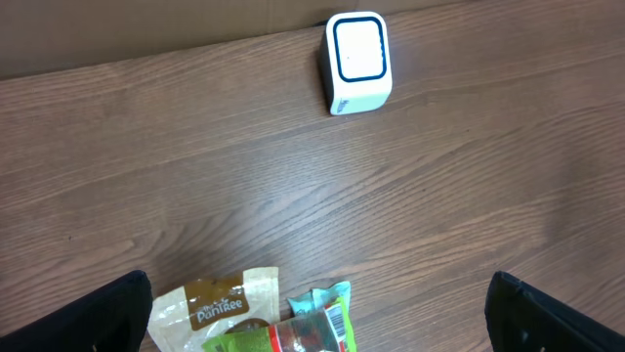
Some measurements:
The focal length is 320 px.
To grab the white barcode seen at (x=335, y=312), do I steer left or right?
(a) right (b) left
a
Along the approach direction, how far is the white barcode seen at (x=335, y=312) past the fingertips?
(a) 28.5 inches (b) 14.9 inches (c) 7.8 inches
c
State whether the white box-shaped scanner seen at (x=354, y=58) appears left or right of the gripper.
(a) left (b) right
b
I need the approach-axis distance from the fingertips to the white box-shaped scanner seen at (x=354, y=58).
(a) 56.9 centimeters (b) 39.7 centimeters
b
